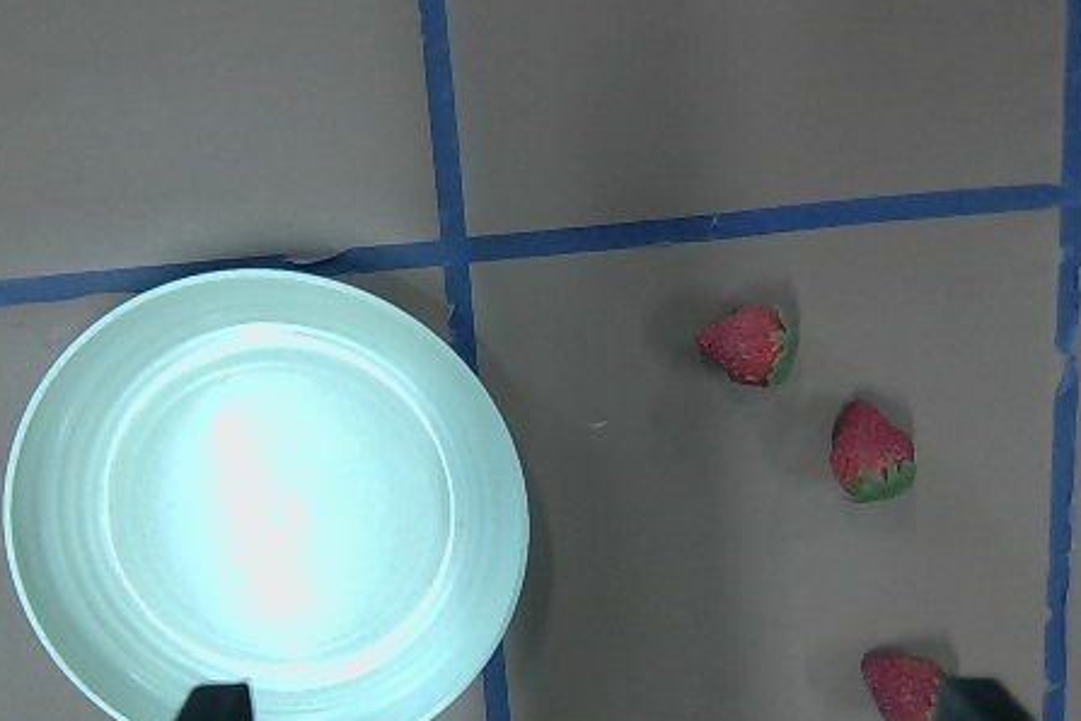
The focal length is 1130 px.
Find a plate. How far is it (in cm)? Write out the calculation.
Pixel: (267, 494)
Opposite edges: (10, 453), (520, 578)
Size in the image = sqrt((520 - 10)^2 + (578 - 453)^2) = 525 px
Real size: about 19.8 cm
Distance = focal length * real size / size in the image = 1130 * 19.8 / 525 = 42.6 cm
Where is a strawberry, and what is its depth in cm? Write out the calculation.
Pixel: (750, 344)
Opposite edges: (697, 345), (796, 345)
Size in the image = 796 - 697 = 99 px
Real size: about 3.7 cm
Distance = focal length * real size / size in the image = 1130 * 3.7 / 99 = 42.2 cm
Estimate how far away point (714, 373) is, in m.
0.449
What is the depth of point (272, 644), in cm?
46.2
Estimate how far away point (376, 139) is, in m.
0.422
